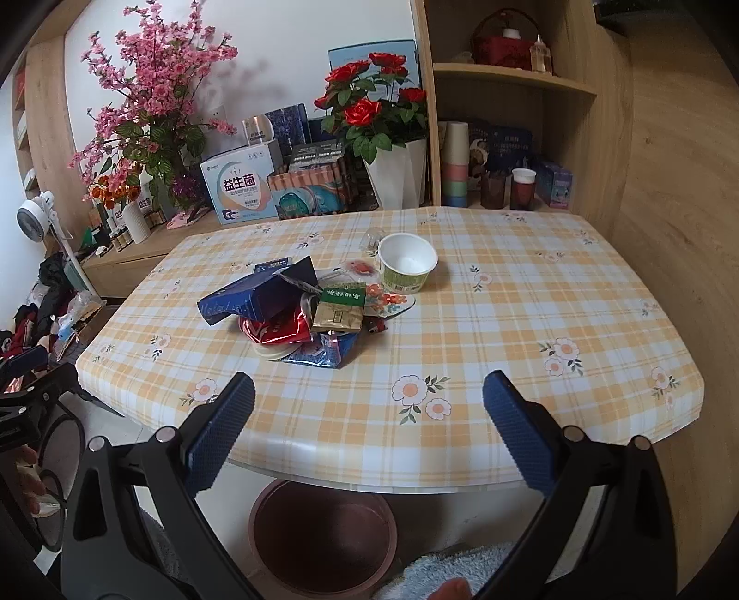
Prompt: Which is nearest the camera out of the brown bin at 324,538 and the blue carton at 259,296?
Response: Between the blue carton at 259,296 and the brown bin at 324,538, the nearer to the camera turns out to be the blue carton.

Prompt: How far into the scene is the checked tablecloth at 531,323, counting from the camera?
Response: The distance between the lens and the checked tablecloth at 531,323 is 13.6 inches.

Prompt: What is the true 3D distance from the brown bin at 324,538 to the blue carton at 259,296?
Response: The distance of the brown bin at 324,538 from the blue carton at 259,296 is about 24.3 inches.

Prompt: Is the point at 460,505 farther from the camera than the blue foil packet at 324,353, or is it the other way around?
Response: Comparing how far the point at 460,505 and the blue foil packet at 324,353 are from the camera, the farther is the point at 460,505.

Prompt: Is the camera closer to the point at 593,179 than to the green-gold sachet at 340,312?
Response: Nope.

